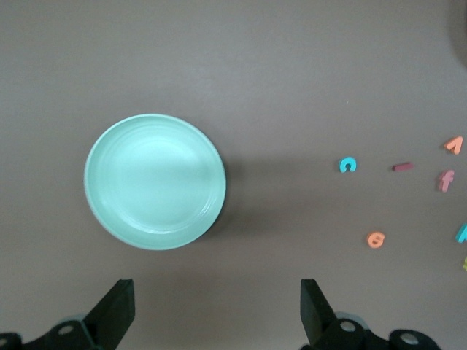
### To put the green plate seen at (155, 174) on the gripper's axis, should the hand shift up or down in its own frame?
up

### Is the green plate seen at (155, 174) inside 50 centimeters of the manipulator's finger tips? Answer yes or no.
yes

